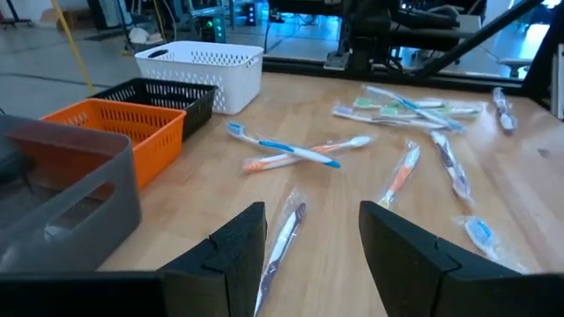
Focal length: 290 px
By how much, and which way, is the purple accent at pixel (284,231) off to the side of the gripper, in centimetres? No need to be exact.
I'd say 1 cm to the left.

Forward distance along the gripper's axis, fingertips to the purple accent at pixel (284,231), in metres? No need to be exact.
Something like 0.13 m.

